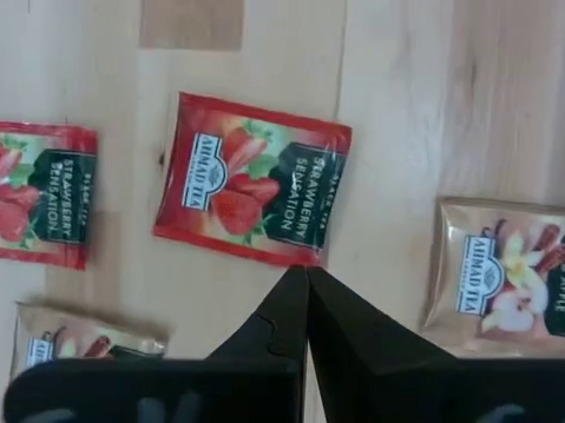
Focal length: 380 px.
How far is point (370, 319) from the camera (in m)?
0.073
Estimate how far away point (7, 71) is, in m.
0.177
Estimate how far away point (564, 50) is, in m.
0.154
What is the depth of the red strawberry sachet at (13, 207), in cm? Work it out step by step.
True span: about 6.4 cm
Edges: (11, 258), (19, 122)
Span in the image = sqrt((19 - 11)^2 + (258 - 122)^2) = 136 px
Depth = focal length * true span / span in the image = 380 * 6.4 / 136 = 17.9 cm
